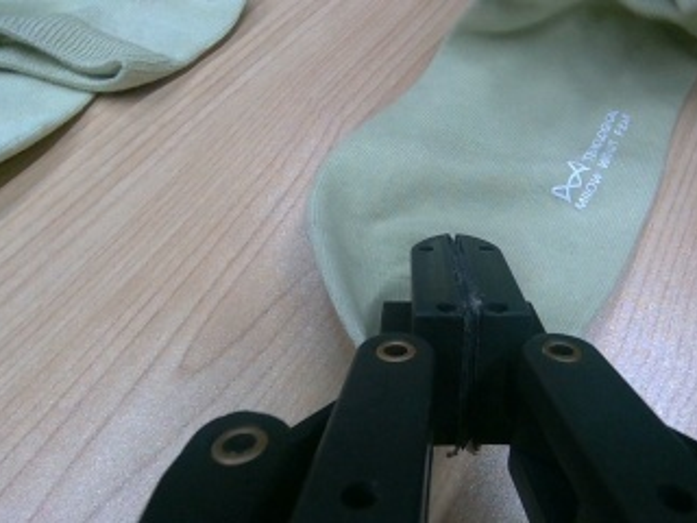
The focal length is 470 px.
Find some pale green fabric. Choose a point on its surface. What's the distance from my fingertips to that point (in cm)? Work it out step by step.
Where the fingertips would meet: pixel (447, 293), depth: about 11.4 cm
Pale green fabric: pixel (510, 157), depth: about 12.1 cm
Ahead = object depth - fingertip depth = 12.1 - 11.4 = 0.7 cm
Right of the fingertips: about 1.7 cm
Down from the fingertips: about -3.4 cm
Distance = sqrt(ahead^2 + right^2 + down^2) = sqrt(0.7^2 + 1.7^2 + (-3.4)^2) = 3.9 cm
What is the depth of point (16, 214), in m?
0.125
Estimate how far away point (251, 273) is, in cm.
11.8
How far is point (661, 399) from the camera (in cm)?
10.3
